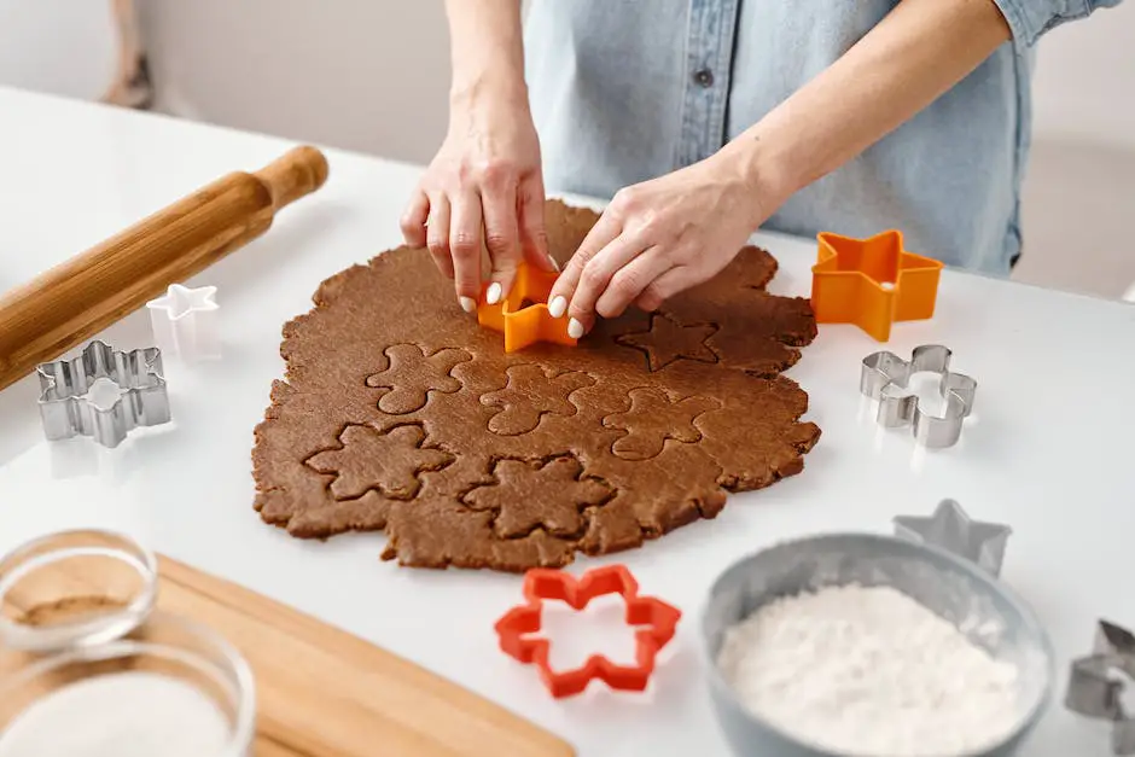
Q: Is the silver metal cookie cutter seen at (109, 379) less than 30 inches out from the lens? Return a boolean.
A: false
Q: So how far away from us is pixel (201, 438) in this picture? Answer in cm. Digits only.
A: 110
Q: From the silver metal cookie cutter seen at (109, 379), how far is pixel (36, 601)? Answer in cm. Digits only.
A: 25
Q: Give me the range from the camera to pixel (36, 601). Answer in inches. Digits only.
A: 36
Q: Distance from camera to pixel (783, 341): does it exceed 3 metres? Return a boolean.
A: false
